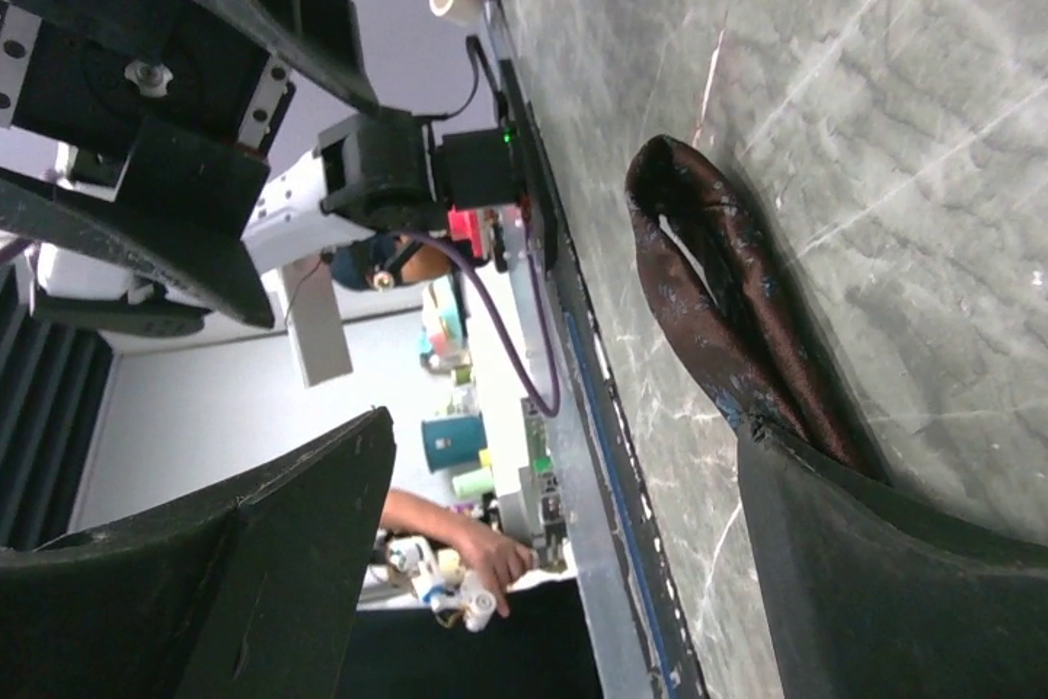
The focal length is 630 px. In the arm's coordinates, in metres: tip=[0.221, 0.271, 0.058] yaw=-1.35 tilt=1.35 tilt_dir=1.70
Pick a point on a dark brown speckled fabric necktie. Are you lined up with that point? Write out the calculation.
Dark brown speckled fabric necktie: pixel (727, 321)
Going straight down, the gripper lands at: (706, 399)
Gap right in the image ~ -0.003 m
Gap up in the image ~ 0.023 m
Image right, in the arm's axes = (cos(yaw), sin(yaw)) = (cos(-1.35), sin(-1.35)) = (0.219, -0.976)
Image up, in the arm's axes = (-sin(yaw), cos(yaw)) = (0.976, 0.219)
Move = gap right * image right + gap up * image up = -0.003 * (0.219, -0.976) + 0.023 * (0.976, 0.219) = (0.022, 0.008) m
New position = tip + move = (0.221, 0.271) + (0.022, 0.008) = (0.243, 0.279) m
Length of the move = sqrt(0.022**2 + 0.008**2) = 0.023 m
Lined up (within 0.02 m)? 0.023 >= 0.02, so no
